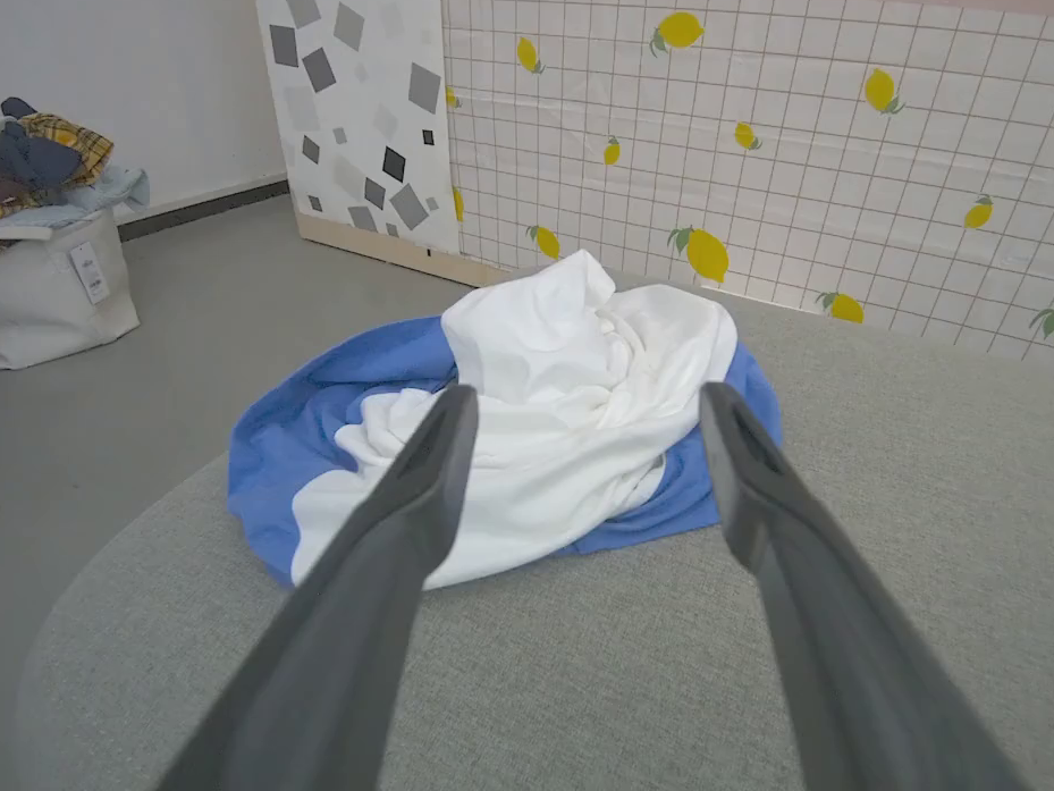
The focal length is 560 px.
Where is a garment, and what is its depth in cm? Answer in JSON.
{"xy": [590, 469], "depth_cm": 25.9}
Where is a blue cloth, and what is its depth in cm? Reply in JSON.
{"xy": [393, 358], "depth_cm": 35.5}
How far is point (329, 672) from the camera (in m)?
0.06
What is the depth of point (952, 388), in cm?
37.9
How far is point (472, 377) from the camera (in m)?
0.30
